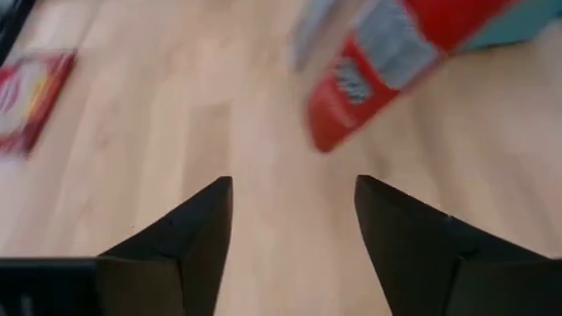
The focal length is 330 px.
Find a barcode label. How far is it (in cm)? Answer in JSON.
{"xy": [409, 57], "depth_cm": 13.1}
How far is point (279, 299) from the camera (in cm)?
26.1
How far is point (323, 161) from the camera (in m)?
0.31
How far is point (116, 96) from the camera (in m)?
0.40
